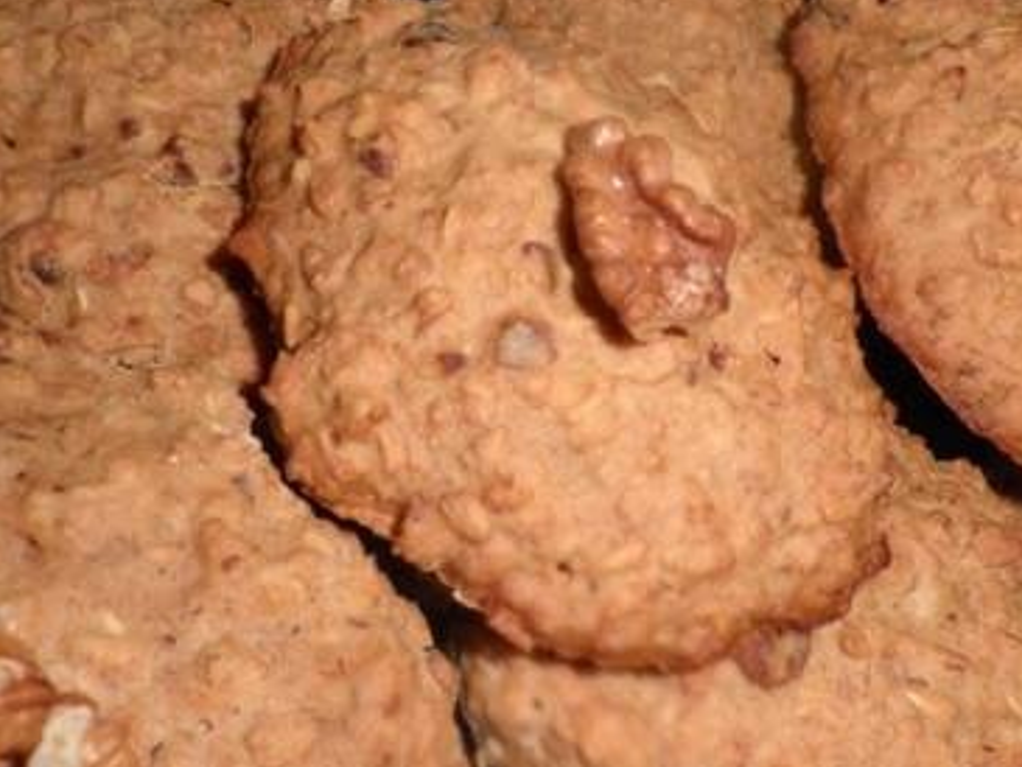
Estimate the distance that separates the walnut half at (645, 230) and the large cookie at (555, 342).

Around 1.6cm, point to point.

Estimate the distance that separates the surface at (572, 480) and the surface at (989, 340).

Around 5.7cm, point to point.

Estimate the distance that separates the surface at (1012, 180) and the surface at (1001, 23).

Around 2.6cm, point to point.

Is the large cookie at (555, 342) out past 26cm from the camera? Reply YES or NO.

NO

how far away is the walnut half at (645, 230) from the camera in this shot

It's 19.1cm away.

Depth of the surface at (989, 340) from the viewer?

Looks like 21.7cm.

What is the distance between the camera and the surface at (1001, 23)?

Somewhere near 23.4cm.

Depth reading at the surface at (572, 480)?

19.7cm or so.

